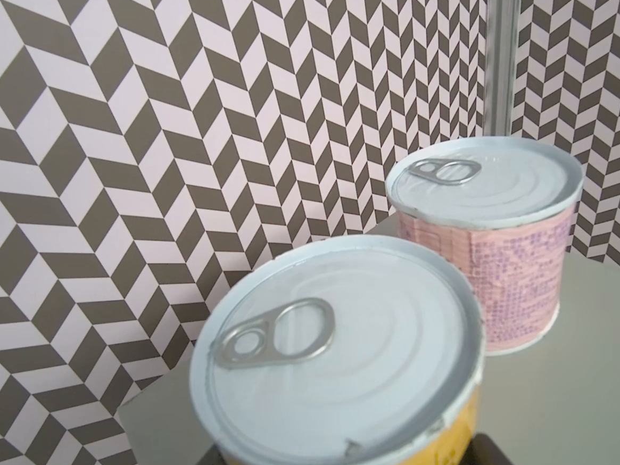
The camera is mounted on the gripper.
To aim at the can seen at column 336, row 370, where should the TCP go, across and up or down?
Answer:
0.1 centimeters to the left; 3.0 centimeters up
